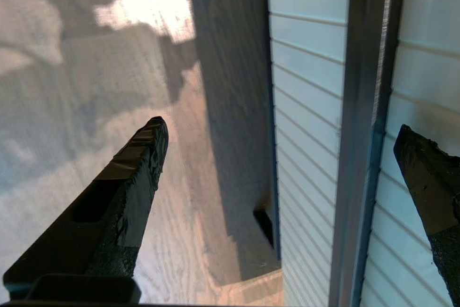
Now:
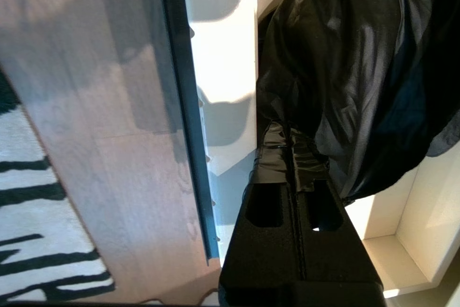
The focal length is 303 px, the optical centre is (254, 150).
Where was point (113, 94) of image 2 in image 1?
[20, 214]
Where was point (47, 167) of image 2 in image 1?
out of view
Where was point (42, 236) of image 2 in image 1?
out of view
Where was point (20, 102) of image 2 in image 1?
out of view
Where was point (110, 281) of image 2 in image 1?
out of view
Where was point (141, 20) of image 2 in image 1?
[46, 121]
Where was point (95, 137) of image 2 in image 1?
[1, 270]
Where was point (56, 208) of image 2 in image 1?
out of view
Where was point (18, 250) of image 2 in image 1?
out of view
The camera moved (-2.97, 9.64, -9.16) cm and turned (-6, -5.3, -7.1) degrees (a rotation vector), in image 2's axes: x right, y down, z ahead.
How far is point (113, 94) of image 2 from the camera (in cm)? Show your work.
In image 1: (20, 214)
Lens distortion: small
With the camera's turn undone = (20, 214) rotated by (6, 5.3, 7.1) degrees = (60, 153)
Disparity in y = 153 - 94 = 59 px
Pixels from centre = 153 - 150 = 3 px
Depth = (focal length * move down - pixels from centre * move ahead) / disparity = (303 * 9.64 - 3 * (-9.16)) / 59 = (2920.92 - (-27.48)) / 59 = 2948.4 / 59 = 50.0 cm
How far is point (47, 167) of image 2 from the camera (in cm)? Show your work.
In image 1: out of view, so can't triangulate
Estimated depth: about 53.1 cm
